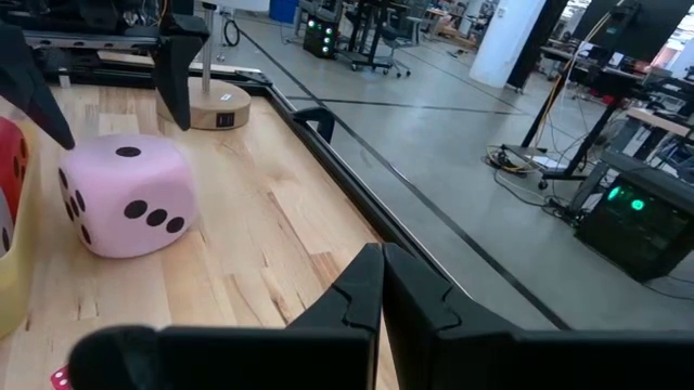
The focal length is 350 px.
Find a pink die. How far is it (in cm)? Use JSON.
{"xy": [124, 172], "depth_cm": 26.2}
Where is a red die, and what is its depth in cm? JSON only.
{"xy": [17, 156], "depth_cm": 26.3}
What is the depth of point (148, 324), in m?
0.252
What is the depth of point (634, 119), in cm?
224.7
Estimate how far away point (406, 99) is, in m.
4.204
